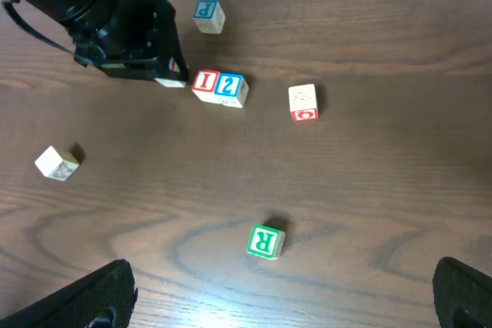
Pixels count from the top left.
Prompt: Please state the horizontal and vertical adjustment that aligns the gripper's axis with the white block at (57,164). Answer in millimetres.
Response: Left: 285 millimetres, down: 85 millimetres.

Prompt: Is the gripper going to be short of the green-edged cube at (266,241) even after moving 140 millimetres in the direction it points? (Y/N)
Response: Y.

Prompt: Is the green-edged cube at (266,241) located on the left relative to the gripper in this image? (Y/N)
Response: Y.

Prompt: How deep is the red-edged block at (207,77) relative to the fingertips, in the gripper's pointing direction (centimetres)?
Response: 31.6 centimetres.

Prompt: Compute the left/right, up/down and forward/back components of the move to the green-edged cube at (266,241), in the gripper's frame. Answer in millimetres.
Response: Left: 14 millimetres, down: 124 millimetres, forward: 183 millimetres.

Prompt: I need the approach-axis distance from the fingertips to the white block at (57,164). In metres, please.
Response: 0.283 metres.

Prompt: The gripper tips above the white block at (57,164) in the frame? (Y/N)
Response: N.

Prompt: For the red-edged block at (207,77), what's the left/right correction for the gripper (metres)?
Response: Left: 0.090 metres.

